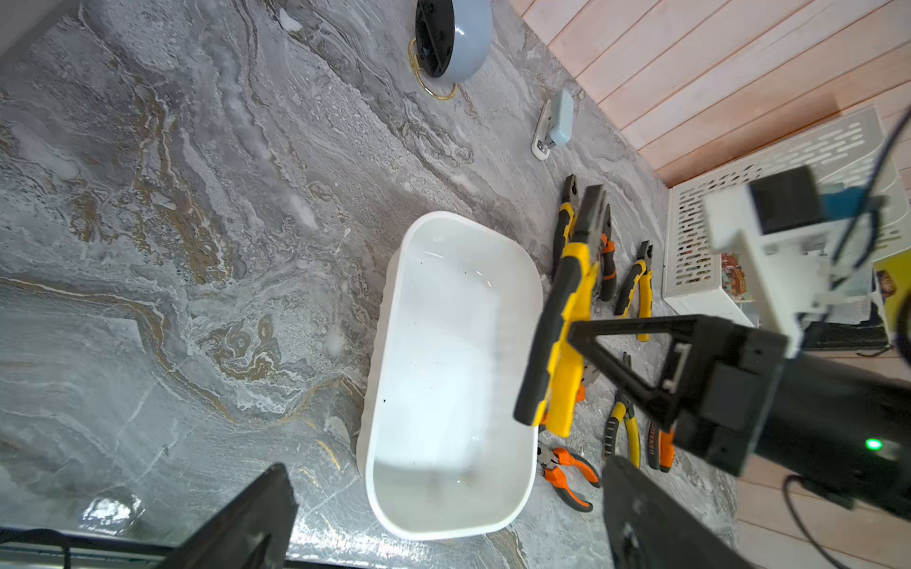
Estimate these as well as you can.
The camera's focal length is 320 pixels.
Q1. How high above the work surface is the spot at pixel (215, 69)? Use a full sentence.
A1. The spot at pixel (215, 69) is 0.0 inches above the work surface.

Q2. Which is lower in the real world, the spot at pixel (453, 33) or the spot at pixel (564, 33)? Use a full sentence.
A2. Of the spot at pixel (453, 33) and the spot at pixel (564, 33), the spot at pixel (564, 33) is lower.

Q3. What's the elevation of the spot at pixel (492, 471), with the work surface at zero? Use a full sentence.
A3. Relative to the work surface, the height of the spot at pixel (492, 471) is 1.0 inches.

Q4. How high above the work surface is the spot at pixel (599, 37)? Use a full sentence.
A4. Measured up from the work surface, the spot at pixel (599, 37) is at 2.2 inches.

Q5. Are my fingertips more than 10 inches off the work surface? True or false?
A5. False.

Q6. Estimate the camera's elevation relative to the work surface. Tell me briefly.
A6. The lens's height over the work surface is 11.5 inches.

